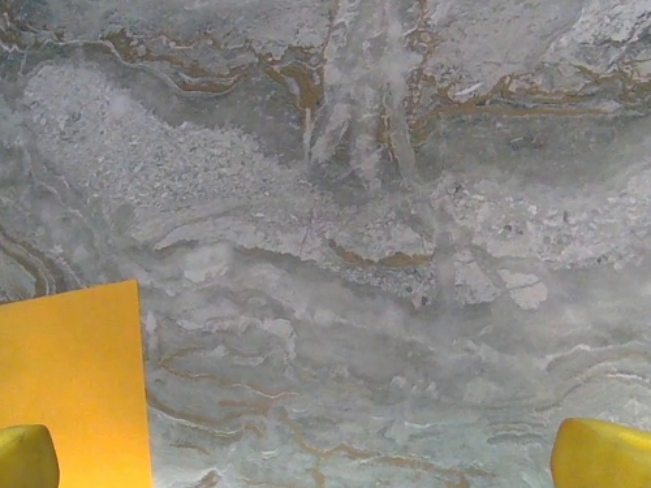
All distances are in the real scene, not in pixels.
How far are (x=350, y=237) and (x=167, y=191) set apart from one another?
8.8cm

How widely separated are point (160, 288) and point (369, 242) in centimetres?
9.4

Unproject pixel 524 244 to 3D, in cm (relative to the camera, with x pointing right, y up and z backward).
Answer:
(6.9, 0.0, -18.0)

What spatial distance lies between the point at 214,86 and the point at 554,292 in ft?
0.534

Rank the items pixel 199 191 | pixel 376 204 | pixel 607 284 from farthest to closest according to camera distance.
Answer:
pixel 199 191 > pixel 376 204 > pixel 607 284

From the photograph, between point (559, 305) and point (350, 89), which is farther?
point (350, 89)

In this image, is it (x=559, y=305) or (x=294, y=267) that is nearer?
(x=559, y=305)

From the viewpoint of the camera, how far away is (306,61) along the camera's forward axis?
215 mm

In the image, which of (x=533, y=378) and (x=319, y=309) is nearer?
(x=533, y=378)

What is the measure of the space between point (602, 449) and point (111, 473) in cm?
20.1

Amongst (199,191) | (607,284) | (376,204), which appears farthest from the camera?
(199,191)

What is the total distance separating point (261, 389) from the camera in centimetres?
20.0

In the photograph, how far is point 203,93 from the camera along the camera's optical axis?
228 mm

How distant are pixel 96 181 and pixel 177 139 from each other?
47 millimetres

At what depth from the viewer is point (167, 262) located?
0.724 ft

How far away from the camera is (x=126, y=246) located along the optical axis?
22.8 cm

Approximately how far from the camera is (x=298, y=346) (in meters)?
0.198

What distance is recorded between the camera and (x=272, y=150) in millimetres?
214

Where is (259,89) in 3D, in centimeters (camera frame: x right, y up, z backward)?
(-2.9, 6.7, -22.0)

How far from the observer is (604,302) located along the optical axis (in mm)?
170

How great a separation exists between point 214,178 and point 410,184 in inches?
3.33

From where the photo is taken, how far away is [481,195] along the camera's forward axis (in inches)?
7.35

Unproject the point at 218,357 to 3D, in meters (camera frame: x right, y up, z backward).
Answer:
(-0.044, -0.047, -0.207)
